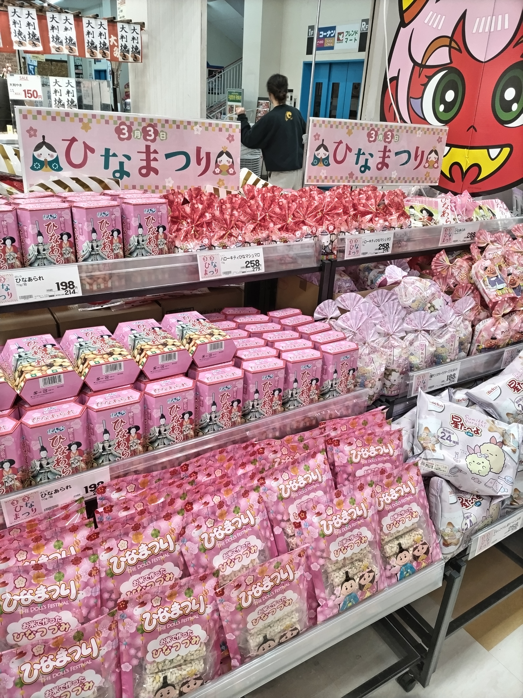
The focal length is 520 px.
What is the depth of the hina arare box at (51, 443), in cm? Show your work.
Opposite edges: (52, 405), (63, 476)
Actual size: about 12.2 cm
Size in pixels = sqrt((63 - 52)^2 + (476 - 405)^2) = 72 px
Depth = focal length * actual size / size in pixels = 520 * 12.2 / 72 = 88.1 cm
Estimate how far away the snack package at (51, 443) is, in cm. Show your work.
Opposite edges: (51, 405), (62, 476)
Actual size: about 12.2 cm
Size in pixels = sqrt((62 - 51)^2 + (476 - 405)^2) = 72 px
Depth = focal length * actual size / size in pixels = 520 * 12.2 / 72 = 88.1 cm
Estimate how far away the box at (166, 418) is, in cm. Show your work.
Opposite edges: (167, 379), (167, 445)
Actual size: about 12.5 cm
Size in pixels = 445 - 379 = 66 px
Depth = focal length * actual size / size in pixels = 520 * 12.5 / 66 = 98.5 cm
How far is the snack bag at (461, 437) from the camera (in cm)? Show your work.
Opposite edges: (414, 431), (517, 466)
Actual size: about 24.1 cm
Size in pixels = sqrt((517 - 414)^2 + (466 - 431)^2) = 109 px
Depth = focal length * actual size / size in pixels = 520 * 24.1 / 109 = 115.0 cm
